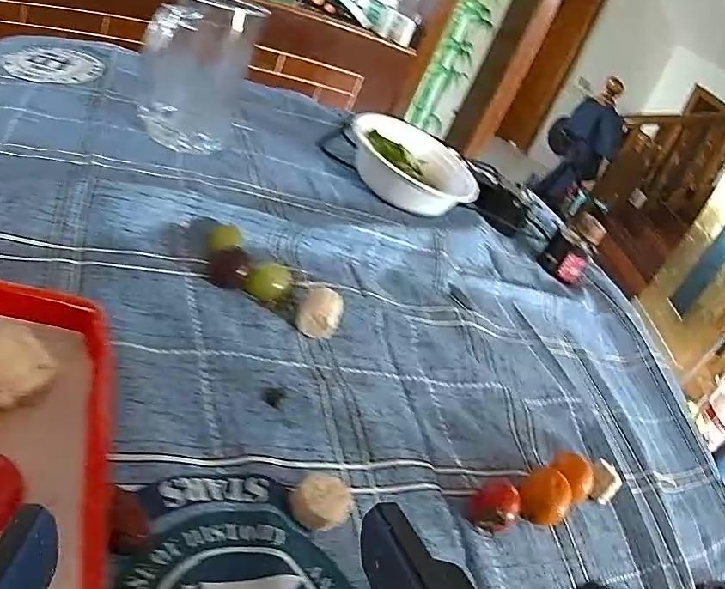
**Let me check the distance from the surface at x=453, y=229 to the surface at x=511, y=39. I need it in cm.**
Close to 104.0 centimetres.

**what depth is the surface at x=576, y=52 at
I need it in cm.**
Looks like 472.4 centimetres.

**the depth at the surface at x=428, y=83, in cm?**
I'd say 140.3 centimetres.

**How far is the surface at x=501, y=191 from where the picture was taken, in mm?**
Around 665 millimetres.

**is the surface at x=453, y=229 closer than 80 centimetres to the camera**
Yep.

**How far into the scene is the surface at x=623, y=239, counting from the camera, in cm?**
Maybe 319.6 centimetres.

